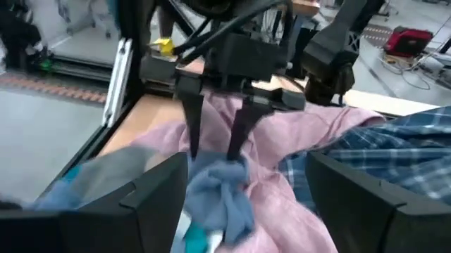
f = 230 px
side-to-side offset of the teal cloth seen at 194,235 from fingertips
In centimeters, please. Left: 3.8 centimeters.
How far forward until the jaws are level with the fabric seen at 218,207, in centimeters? Around 8.6 centimeters.
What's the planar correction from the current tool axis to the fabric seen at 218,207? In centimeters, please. Left: 1.7 centimeters, then down: 9.8 centimeters.
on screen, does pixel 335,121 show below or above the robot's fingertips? Above.
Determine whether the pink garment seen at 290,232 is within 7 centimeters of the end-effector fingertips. No.
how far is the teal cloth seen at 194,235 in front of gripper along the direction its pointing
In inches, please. Around 2.4 inches.
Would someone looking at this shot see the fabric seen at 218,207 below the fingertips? Yes.
